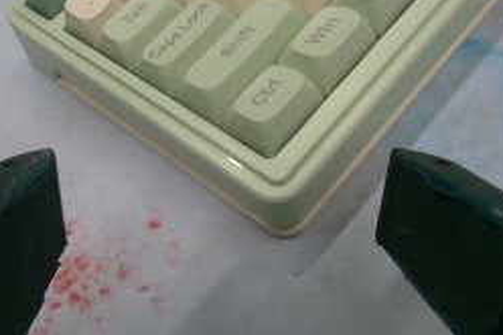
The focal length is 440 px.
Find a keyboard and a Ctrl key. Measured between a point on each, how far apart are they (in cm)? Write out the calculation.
Keyboard: pixel (256, 63), depth: about 12.1 cm
Ctrl key: pixel (280, 98), depth: about 11.1 cm
Difference across the image: about 1.3 cm
Depth difference = 12.1 - 11.1 = 1.0 cm
Straight-line distance = sqrt(difference across the image^2 + depth difference^2) = sqrt(1.3^2 + 1.0^2) = 1.6 cm
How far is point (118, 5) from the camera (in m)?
0.147
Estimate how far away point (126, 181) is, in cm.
15.3
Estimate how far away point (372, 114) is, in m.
0.116
